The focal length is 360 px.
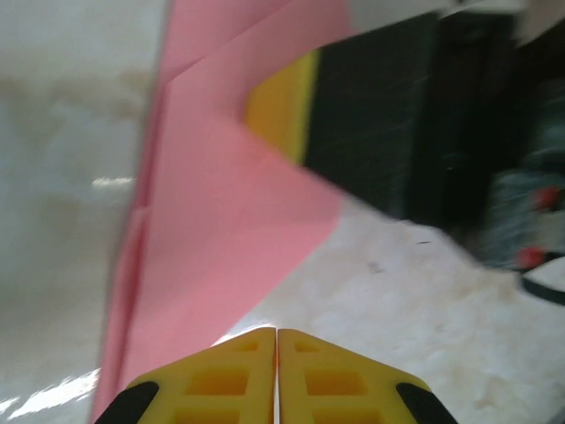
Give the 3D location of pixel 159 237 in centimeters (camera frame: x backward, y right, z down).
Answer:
(-12.9, -4.5, 0.9)

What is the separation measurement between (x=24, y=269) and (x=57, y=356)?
31mm

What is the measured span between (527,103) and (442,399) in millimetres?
229

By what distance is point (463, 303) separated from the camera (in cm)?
24.7

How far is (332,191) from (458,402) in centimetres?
19.6

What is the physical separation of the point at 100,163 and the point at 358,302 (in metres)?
0.139

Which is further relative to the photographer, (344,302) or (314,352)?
(344,302)

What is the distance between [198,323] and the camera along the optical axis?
141 millimetres

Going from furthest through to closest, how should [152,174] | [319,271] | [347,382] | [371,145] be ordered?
[319,271] → [152,174] → [371,145] → [347,382]

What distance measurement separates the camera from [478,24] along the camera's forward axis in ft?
0.317

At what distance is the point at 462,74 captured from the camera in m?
0.098

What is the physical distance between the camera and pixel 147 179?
0.125 metres

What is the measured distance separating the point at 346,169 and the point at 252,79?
6.4cm

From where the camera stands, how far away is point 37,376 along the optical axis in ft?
0.368

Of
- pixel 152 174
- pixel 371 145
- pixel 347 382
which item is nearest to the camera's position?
pixel 347 382

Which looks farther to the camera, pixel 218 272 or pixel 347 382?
pixel 218 272

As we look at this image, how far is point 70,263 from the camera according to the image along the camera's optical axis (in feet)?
0.375

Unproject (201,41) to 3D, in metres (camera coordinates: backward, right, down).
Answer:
(-0.131, -0.030, -0.063)

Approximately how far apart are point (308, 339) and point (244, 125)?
0.299 ft

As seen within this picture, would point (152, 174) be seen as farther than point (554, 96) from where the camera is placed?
Yes

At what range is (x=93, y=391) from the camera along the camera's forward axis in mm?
122

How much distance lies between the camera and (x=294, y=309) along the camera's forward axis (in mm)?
166

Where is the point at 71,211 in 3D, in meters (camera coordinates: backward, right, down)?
(-0.113, -0.068, 0.000)
